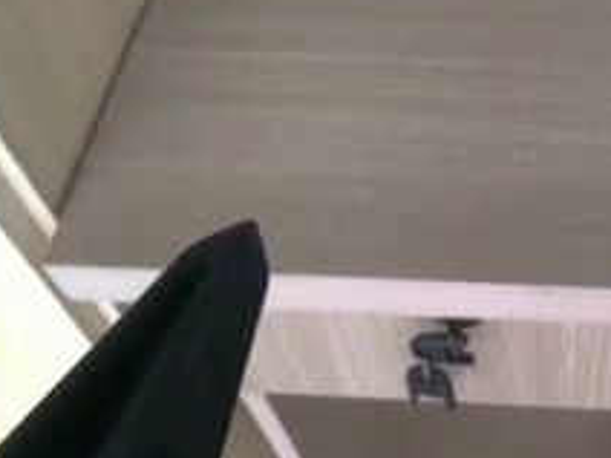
**Question:** How far do you reckon the surface at (47, 229) is from the surface at (586, 257)?
A. 49 millimetres
B. 139 millimetres
C. 83 millimetres
D. 233 millimetres
**Answer:** D. 233 millimetres

**Question:** From where this photo was taken, how far away is the surface at (47, 229)?
A. 450 millimetres
B. 1966 millimetres
C. 941 millimetres
**Answer:** A. 450 millimetres

**Question:** distance from the surface at (537, 214) to the surface at (27, 246)?
A. 471 millimetres
B. 217 millimetres
C. 100 millimetres
D. 1019 millimetres
**Answer:** B. 217 millimetres

**Question:** I want to know how far the surface at (586, 257) is from the camera.
A. 86 millimetres
B. 386 millimetres
C. 817 millimetres
D. 182 millimetres
**Answer:** B. 386 millimetres

